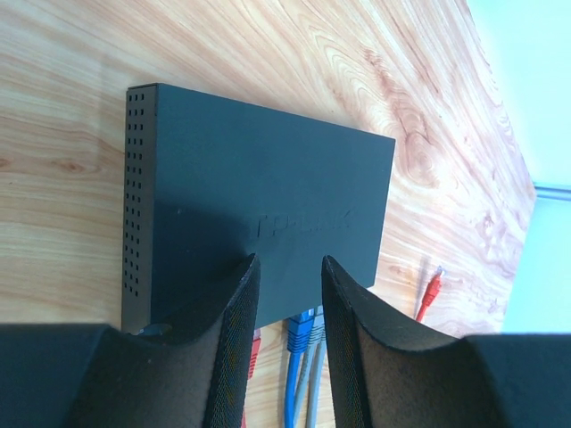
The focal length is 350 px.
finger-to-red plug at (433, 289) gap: 27cm
